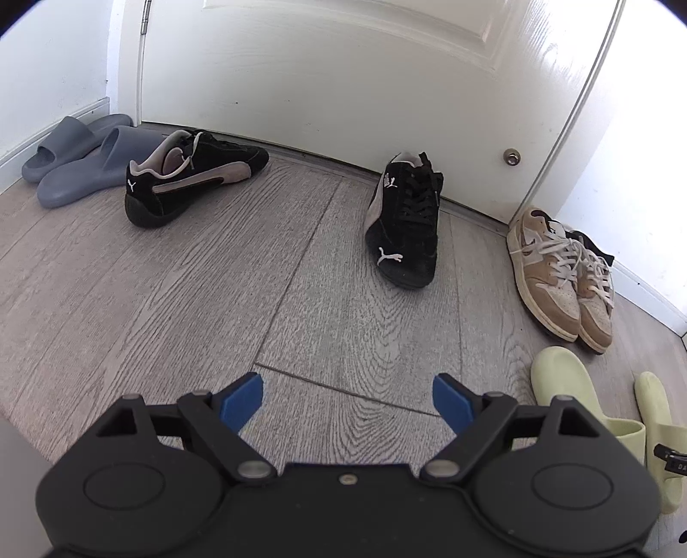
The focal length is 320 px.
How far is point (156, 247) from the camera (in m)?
0.311
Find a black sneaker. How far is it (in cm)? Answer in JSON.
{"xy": [402, 217], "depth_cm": 37.1}
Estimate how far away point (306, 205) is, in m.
0.436
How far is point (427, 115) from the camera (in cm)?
44.1
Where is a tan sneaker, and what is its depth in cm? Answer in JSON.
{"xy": [545, 258], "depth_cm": 40.7}
